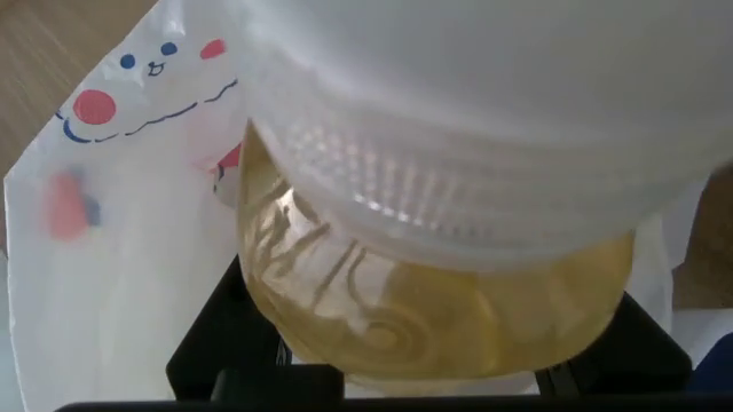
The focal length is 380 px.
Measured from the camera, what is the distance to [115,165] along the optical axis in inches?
5.43

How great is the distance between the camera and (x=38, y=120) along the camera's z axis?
314mm

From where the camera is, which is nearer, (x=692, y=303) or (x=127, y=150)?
(x=127, y=150)

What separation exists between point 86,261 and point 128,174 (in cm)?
3.5

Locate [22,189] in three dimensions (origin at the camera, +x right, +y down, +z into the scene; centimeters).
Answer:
(-11.3, -0.6, 12.2)

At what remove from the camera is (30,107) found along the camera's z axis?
0.322m

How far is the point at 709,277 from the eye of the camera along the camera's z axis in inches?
6.87

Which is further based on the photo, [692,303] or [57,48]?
[57,48]

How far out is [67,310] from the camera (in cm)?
13.2

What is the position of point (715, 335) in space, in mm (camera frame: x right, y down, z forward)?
(153, 57, 164)

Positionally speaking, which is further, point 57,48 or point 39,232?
point 57,48

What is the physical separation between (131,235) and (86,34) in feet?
1.039

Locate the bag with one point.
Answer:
[115,263]

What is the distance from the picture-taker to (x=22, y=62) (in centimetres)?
35.1

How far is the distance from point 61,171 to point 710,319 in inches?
10.63

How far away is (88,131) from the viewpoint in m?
0.128

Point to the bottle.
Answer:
(434,298)

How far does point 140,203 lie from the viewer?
14.8 cm
